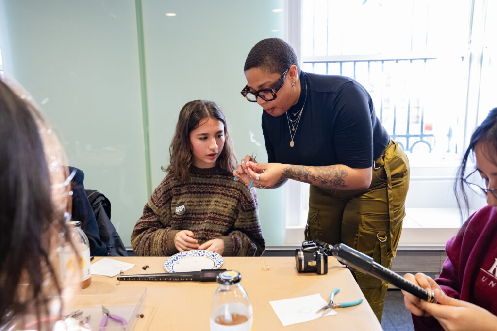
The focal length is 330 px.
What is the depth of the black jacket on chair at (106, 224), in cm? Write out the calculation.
Opposite edges: (95, 190), (117, 256)
Real span across the line of sight: about 36.7 cm
Span in pixels = sqrt((117 - 95)^2 + (256 - 190)^2) = 70 px
Depth = focal length * real span / span in pixels = 330 * 36.7 / 70 = 173.0 cm
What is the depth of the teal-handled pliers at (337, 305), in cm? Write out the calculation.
Opposite edges: (316, 312), (363, 299)
Real span across the line of sight: about 13.9 cm
Span in pixels = sqrt((363 - 316)^2 + (312 - 299)^2) = 49 px
Depth = focal length * real span / span in pixels = 330 * 13.9 / 49 = 93.6 cm
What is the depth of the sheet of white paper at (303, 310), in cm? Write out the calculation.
Opposite edges: (279, 321), (337, 312)
Real span across the line of sight: about 16.5 cm
Span in pixels = sqrt((337 - 279)^2 + (321 - 312)^2) = 59 px
Depth = focal length * real span / span in pixels = 330 * 16.5 / 59 = 92.3 cm
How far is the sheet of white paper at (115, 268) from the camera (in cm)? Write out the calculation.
Opposite edges: (91, 263), (129, 269)
Real span across the line of sight: about 14.4 cm
Span in pixels = sqrt((129 - 91)^2 + (269 - 263)^2) = 38 px
Depth = focal length * real span / span in pixels = 330 * 14.4 / 38 = 125.1 cm
